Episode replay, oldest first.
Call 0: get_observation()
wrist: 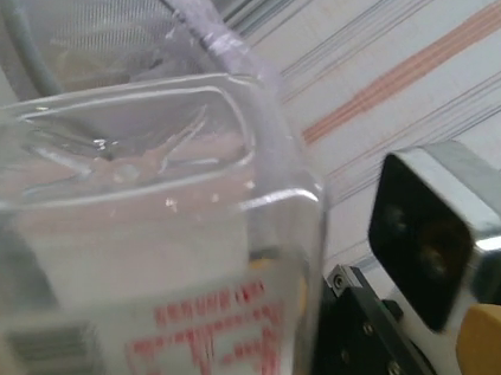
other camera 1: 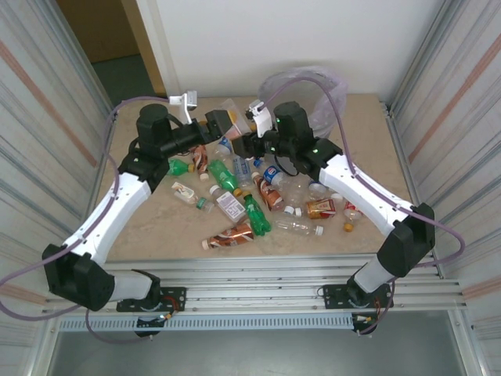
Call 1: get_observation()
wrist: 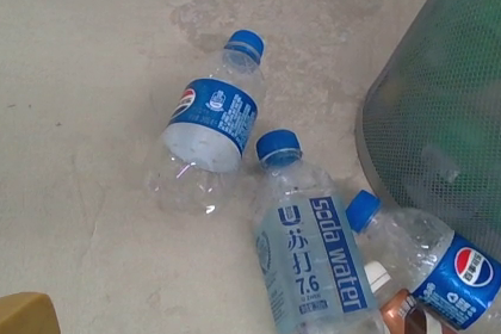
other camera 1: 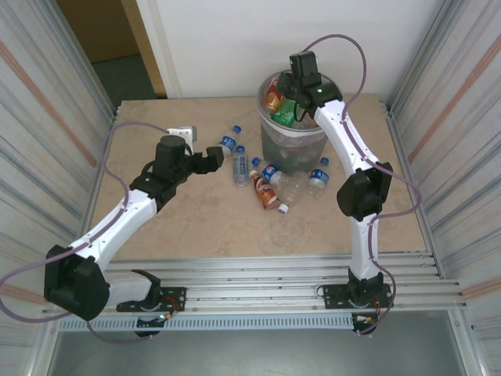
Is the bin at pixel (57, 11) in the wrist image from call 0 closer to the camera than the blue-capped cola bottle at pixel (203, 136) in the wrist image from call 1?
No.
